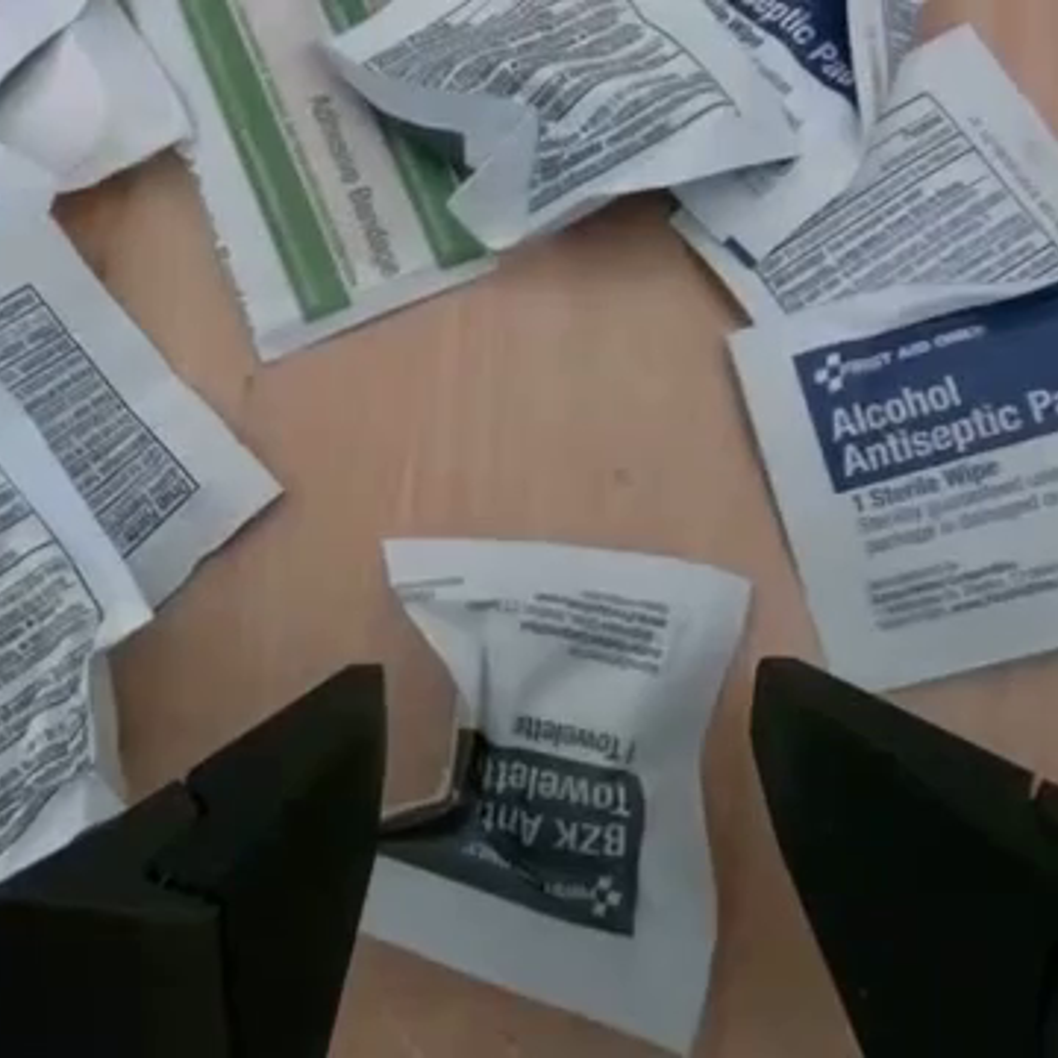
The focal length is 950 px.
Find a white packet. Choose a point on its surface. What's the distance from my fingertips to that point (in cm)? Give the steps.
Where the fingertips would meet: pixel (569, 692), depth ≈ 10.9 cm
White packet: pixel (551, 894), depth ≈ 11.5 cm
Ahead = object depth − fingertip depth = 11.5 − 10.9 = 0.6 cm
Right of the fingertips ≈ -0.2 cm
Down from the fingertips ≈ 2.6 cm
Distance = √(ahead² + right² + down²) = √(0.6² + (-0.2)² + 2.6²) = 2.7 cm
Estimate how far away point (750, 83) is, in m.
0.126
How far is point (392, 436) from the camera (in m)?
0.129
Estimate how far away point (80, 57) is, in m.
0.139
